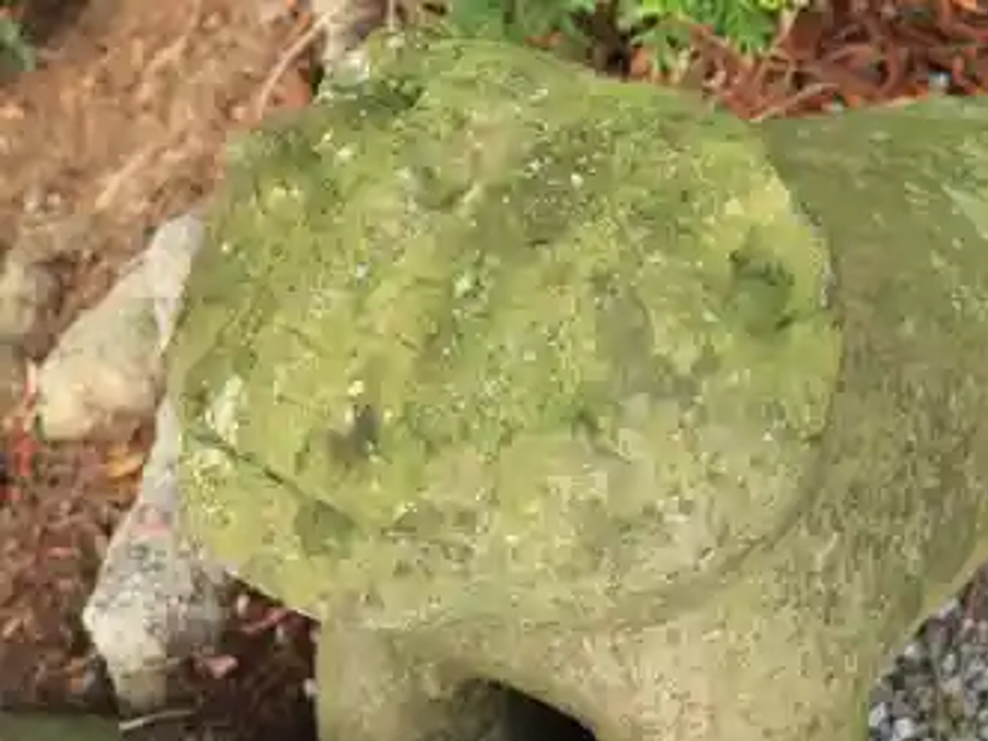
What's the distance from my viewpoint to the rough rock at pixel [153, 584], in m? Tell me briefly. In this image, the depth of the rough rock at pixel [153, 584] is roughly 2.07 m.
